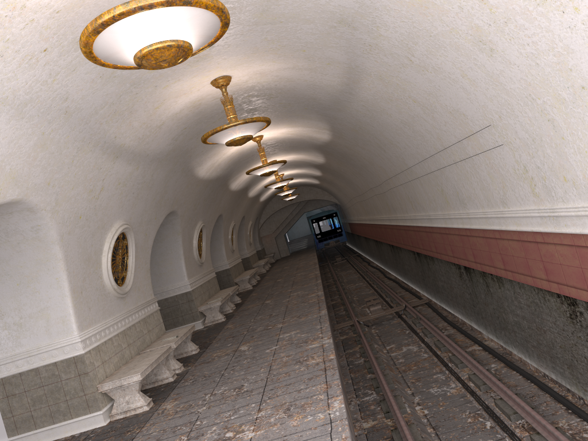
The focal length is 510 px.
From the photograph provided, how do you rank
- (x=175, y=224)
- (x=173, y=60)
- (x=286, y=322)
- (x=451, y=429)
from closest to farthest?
(x=173, y=60) < (x=451, y=429) < (x=286, y=322) < (x=175, y=224)

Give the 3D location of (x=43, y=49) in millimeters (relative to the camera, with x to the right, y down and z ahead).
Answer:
(-2064, -1415, 4203)

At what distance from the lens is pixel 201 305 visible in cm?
1313

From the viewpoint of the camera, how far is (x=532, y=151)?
4.76 metres

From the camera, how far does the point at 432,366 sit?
8.48 metres

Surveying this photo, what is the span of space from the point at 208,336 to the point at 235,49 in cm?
688

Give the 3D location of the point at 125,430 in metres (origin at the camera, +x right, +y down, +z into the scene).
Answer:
(-2.03, 2.53, 6.14)

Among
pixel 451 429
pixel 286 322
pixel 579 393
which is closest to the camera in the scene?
pixel 579 393

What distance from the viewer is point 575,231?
4504 mm

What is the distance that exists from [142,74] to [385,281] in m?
13.7

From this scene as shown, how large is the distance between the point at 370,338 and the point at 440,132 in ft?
17.6

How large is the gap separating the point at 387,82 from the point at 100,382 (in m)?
5.47

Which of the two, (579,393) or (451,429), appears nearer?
(579,393)

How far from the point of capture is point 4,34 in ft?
12.3

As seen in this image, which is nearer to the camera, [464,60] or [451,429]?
[464,60]

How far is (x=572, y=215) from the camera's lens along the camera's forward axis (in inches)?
176

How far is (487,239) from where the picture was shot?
7.00 meters

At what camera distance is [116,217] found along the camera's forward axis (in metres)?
8.01

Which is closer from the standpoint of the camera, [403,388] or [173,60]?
[173,60]

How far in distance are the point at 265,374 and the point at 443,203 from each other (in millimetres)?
4159

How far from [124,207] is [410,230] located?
689 cm

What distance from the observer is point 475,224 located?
7.26 m

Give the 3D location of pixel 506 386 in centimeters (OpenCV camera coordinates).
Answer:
(275, 215, 659)
